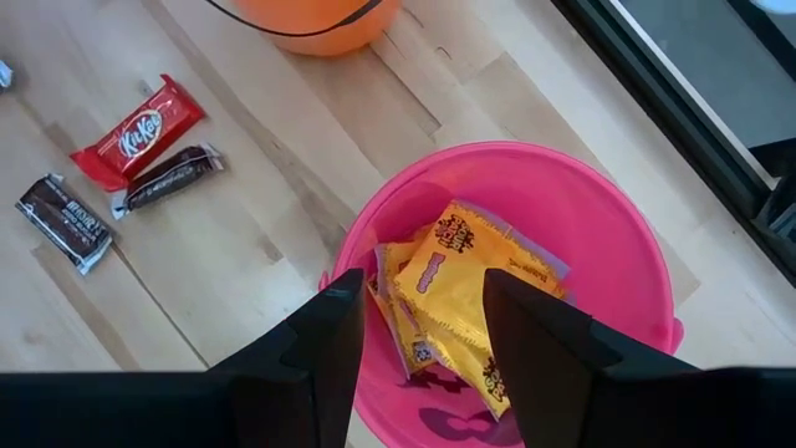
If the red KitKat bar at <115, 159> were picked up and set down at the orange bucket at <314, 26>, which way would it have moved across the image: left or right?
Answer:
Right.
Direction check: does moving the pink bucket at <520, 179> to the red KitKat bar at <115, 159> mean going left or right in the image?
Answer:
Left.
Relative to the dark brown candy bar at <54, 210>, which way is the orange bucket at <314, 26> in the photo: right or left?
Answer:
Right.
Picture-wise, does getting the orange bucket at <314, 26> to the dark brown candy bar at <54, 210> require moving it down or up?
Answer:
Down.
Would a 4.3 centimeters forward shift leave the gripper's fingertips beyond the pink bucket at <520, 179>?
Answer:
No.
